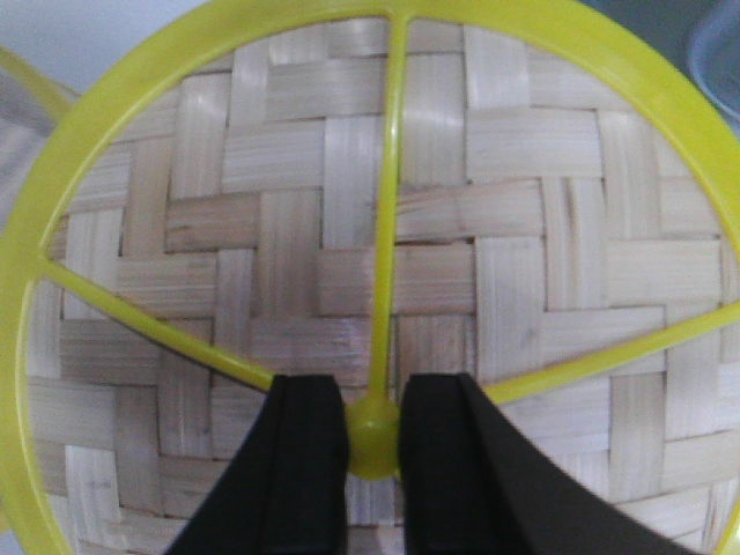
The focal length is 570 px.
[request] By what amount is the spot at pixel (648, 279) deeper than the spot at pixel (437, 387)?
[reply] about 2.5 cm
[request] By what amount is the spot at pixel (56, 437) deeper than the spot at pixel (422, 378)?
[reply] about 2.6 cm
[request] Estimate the camera's range to the spot at pixel (162, 460).
[reply] about 13.1 cm
[request] Report the point-to-point distance between the spot at pixel (56, 437) and the spot at pixel (437, 387).
[reply] about 9.5 cm
[request] Please compute the straight-line distance between the spot at pixel (422, 378) and the spot at pixel (162, 460).
[reply] about 6.5 cm
[request] What distance is the spot at pixel (539, 30) from the camera at?
[reply] about 14.1 cm
